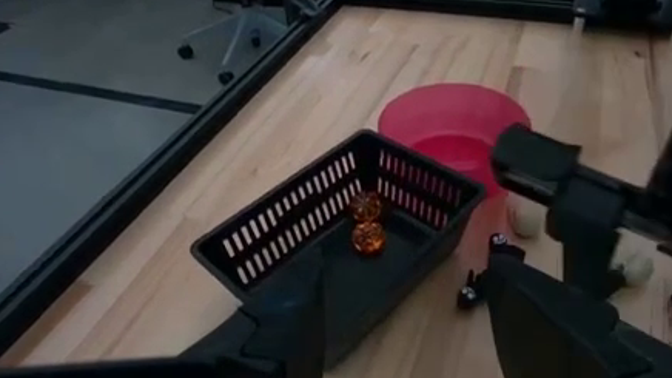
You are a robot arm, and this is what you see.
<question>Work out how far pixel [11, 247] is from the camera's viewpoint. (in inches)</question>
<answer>63.2</answer>
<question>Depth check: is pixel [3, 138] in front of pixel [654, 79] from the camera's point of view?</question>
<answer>Nope.</answer>
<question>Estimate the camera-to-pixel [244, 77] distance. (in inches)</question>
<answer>20.9</answer>
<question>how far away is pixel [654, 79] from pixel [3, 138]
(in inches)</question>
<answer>90.2</answer>
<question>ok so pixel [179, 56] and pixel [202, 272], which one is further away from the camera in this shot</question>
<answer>pixel [179, 56]</answer>
